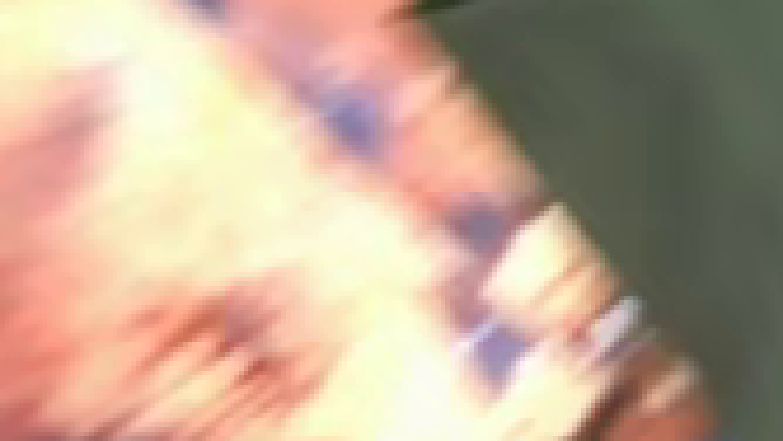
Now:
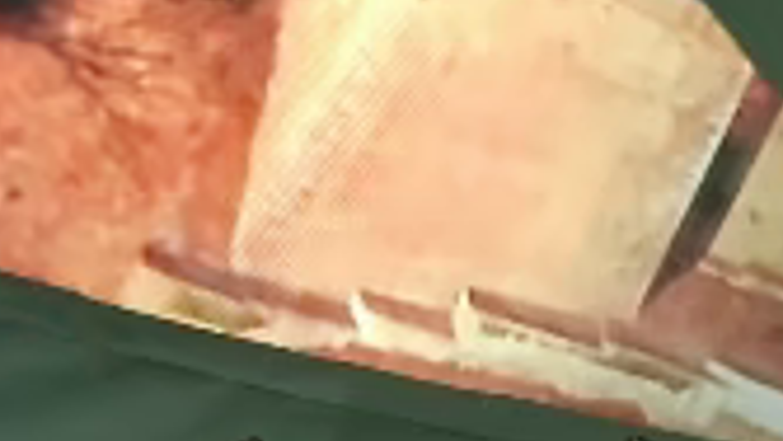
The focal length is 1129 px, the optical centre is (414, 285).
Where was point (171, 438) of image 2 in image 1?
out of view
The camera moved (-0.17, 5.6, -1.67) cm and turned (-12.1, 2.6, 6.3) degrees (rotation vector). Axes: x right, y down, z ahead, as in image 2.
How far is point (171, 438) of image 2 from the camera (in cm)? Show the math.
Match in image 1: out of view, so can't triangulate
Estimated depth ≈ 29.1 cm
